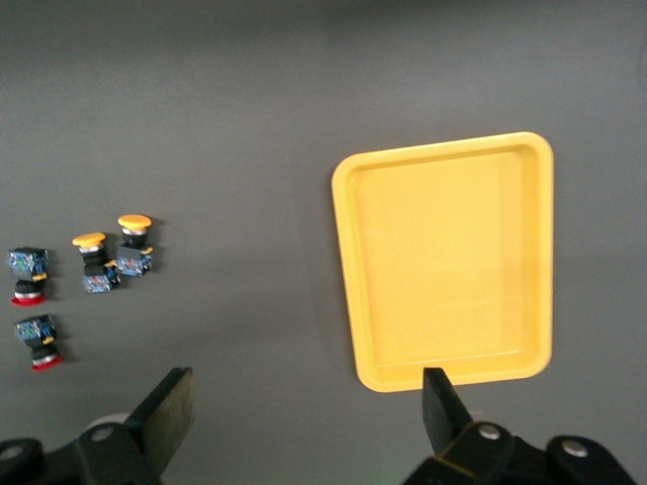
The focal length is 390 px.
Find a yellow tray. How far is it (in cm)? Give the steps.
Pixel: (446, 222)
Opposite edges: (344, 275), (551, 251)
Apparent span = √((551 − 344)² + (275 − 251)²) = 208 px
Actual span ≈ 26.6 cm
Depth = focal length × actual span / apparent span = 390 × 26.6 / 208 = 49.9 cm
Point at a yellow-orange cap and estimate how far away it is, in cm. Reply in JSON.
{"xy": [91, 239], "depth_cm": 52.1}
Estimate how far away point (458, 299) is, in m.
0.543
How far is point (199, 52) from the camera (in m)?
0.475
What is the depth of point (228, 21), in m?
0.465
